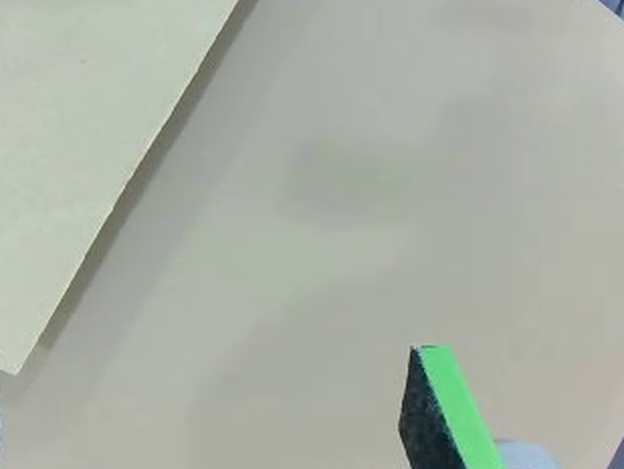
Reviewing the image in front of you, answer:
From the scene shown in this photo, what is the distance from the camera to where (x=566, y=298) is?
453 mm

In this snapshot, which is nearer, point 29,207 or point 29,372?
point 29,207

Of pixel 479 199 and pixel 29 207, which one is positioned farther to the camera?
pixel 479 199

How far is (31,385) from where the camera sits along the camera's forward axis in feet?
1.243

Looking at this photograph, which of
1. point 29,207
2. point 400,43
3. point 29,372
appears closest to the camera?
point 29,207

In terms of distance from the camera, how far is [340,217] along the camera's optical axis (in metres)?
0.418

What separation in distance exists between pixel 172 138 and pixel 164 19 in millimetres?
82

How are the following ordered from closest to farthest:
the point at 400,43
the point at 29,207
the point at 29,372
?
the point at 29,207 → the point at 29,372 → the point at 400,43

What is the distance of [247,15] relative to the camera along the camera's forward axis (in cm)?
40.6

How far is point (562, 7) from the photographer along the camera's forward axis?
0.455m

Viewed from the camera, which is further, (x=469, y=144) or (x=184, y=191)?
(x=469, y=144)

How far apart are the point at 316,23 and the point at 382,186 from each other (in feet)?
0.340

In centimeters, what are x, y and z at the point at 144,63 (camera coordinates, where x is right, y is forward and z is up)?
(-7.9, 33.1, 8.0)

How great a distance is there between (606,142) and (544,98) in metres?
0.056

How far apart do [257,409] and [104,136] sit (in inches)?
7.03

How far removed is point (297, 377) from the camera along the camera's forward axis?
16.25 inches

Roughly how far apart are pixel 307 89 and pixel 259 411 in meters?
0.186

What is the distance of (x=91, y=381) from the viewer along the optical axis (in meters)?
0.387

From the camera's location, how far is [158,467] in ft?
1.296

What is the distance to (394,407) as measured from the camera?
1.399 feet

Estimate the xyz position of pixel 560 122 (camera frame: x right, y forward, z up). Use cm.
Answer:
(16.2, 45.2, 7.1)

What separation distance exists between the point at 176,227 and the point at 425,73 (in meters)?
0.174

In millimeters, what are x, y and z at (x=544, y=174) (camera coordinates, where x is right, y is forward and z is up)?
(149, 449, 36)
